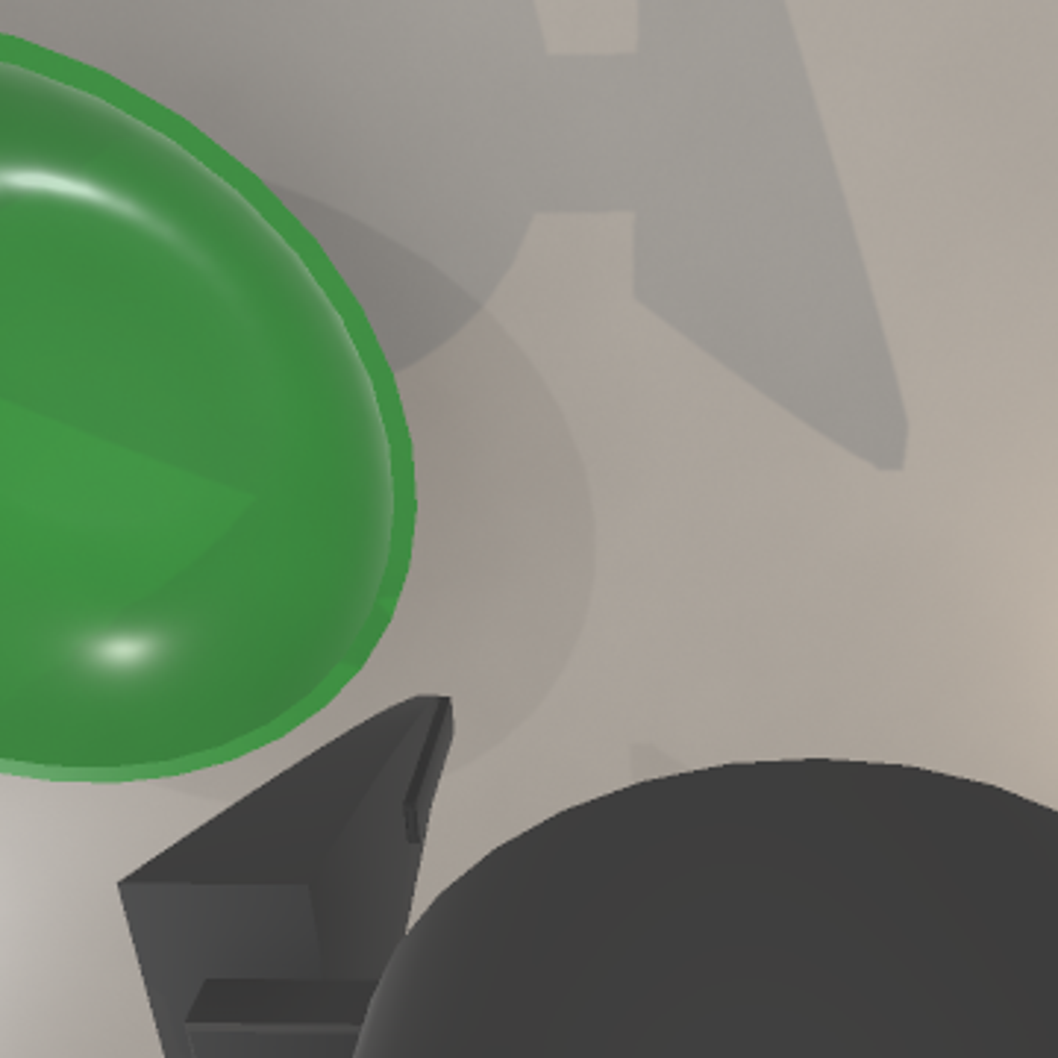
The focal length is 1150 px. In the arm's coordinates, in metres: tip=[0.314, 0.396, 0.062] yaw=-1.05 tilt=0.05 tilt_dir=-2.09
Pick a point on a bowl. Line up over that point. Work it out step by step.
Bowl: pixel (42, 412)
Going straight down, the gripper lands at: (744, 591)
Offset right in the image: about -0.103 m
Offset up in the image: about 0.033 m
Image right, in the arm's axes = (cos(yaw), sin(yaw)) = (cos(-1.05), sin(-1.05)) = (0.498, -0.867)
Image up, in the arm's axes = (-sin(yaw), cos(yaw)) = (0.867, 0.498)
Move = offset right * image right + offset up * image up = -0.103 * (0.498, -0.867) + 0.033 * (0.867, 0.498) = (-0.023, 0.106) m
Target = tip + move = (0.314, 0.396) + (-0.023, 0.106) = (0.291, 0.502) m
Distance to move = sqrt((-0.023)^2 + 0.106^2) = 0.108 m
Lined up before the move (within 0.02 m)? 0.108 >= 0.02, so no
